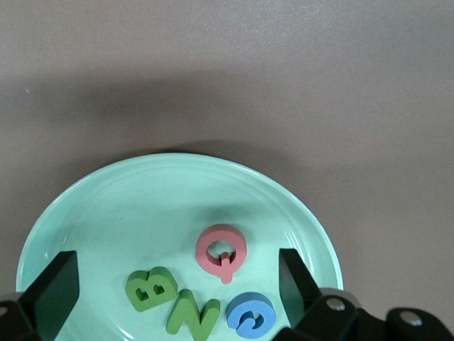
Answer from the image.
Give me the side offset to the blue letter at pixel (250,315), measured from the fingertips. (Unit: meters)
right: 0.045

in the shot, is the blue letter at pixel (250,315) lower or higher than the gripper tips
lower

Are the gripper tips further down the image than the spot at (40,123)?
yes

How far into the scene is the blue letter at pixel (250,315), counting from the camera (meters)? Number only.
0.228

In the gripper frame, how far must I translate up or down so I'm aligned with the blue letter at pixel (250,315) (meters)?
down: 0.071

